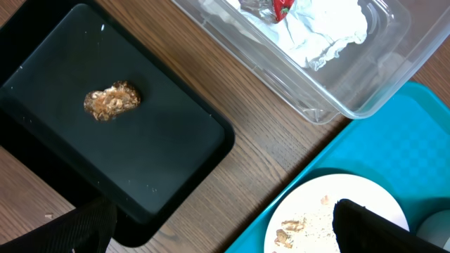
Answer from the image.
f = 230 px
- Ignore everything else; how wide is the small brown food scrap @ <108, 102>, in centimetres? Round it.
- I'd say 3 cm.
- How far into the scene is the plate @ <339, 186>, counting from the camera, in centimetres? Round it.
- It's roughly 30 cm from the lens.
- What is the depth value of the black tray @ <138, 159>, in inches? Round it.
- Approximately 12 in.
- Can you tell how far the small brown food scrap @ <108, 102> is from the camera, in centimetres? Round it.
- Depth: 27 cm.
